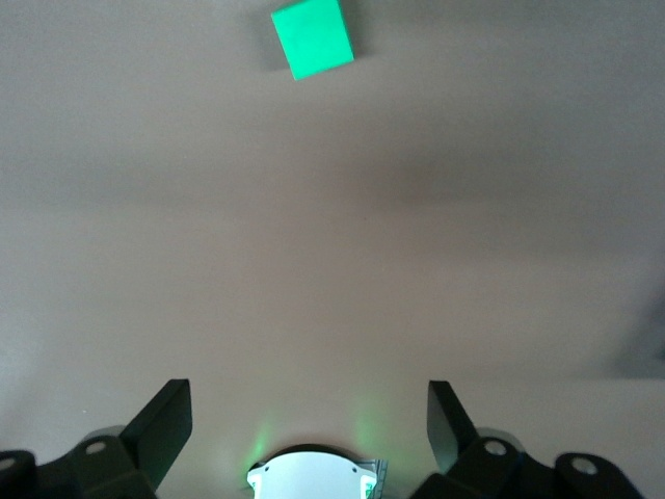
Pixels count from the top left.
Tell me the gap between the fingertips and the small bright green cube. A rough figure will do.
around 18 centimetres
